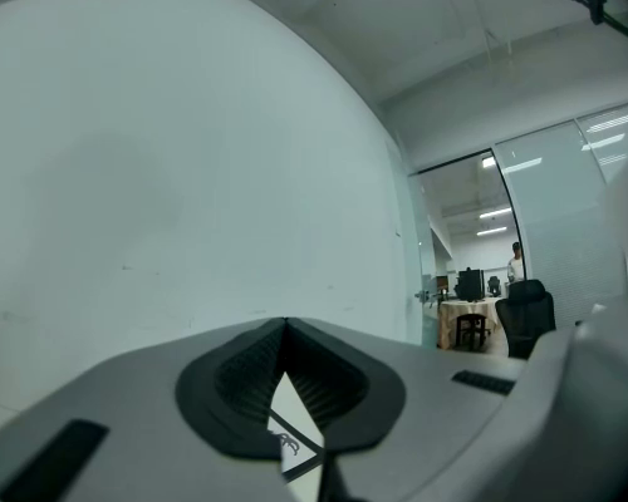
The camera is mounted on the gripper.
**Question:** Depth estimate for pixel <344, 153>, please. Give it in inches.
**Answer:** 32 in.

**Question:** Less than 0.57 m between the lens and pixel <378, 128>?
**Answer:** No.

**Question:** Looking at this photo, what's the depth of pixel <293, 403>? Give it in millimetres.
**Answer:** 424 mm.

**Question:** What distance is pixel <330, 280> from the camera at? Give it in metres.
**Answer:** 0.62 m.

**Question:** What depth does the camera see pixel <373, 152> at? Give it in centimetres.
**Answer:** 112 cm.

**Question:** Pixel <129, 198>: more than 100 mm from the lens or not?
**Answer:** Yes.

